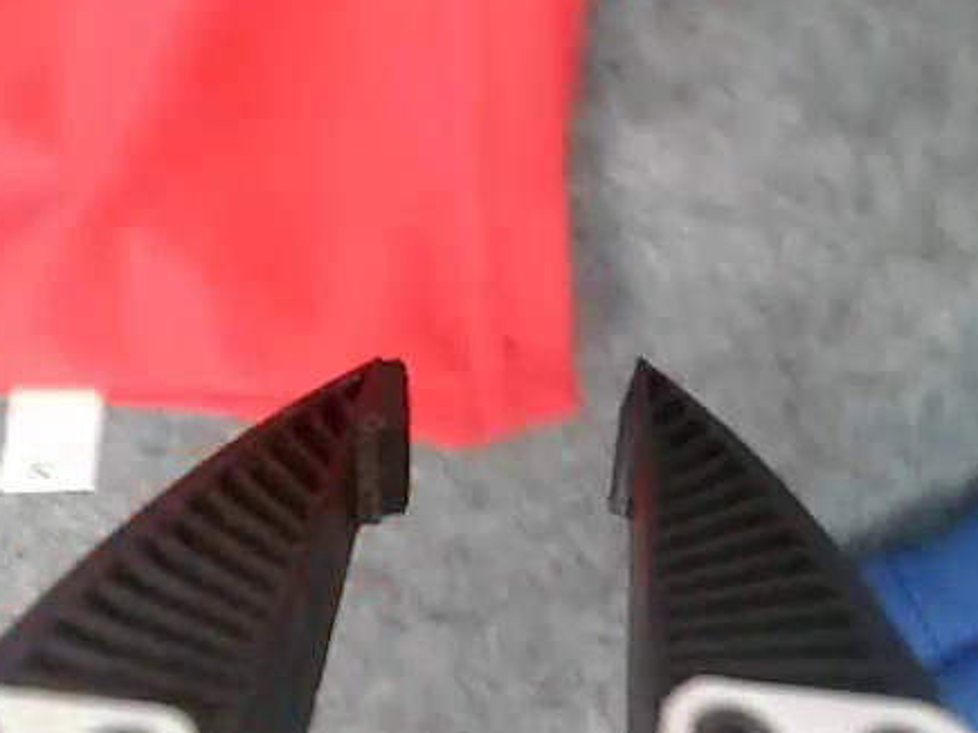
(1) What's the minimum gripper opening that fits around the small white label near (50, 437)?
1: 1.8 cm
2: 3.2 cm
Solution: 1: 1.8 cm
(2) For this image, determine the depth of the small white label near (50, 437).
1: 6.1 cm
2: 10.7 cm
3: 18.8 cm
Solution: 3: 18.8 cm
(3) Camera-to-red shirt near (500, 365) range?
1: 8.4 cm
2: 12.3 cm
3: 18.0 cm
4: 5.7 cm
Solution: 3: 18.0 cm
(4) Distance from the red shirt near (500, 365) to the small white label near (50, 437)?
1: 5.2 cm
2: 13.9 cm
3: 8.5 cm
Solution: 3: 8.5 cm
